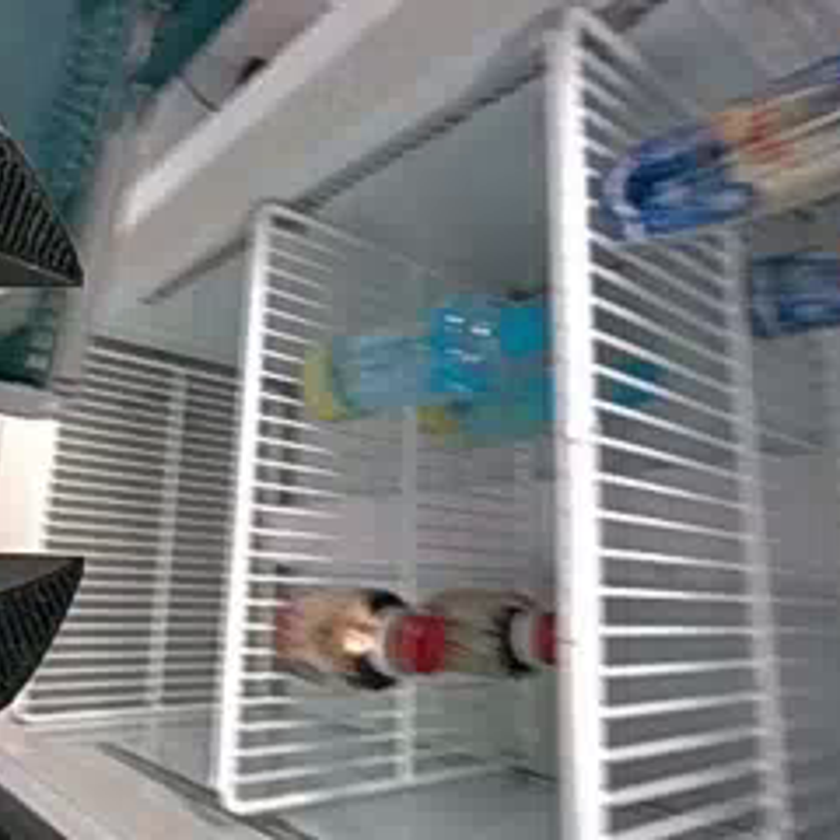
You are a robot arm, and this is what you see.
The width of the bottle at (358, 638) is 6 centimeters.
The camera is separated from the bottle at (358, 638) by 46 centimeters.
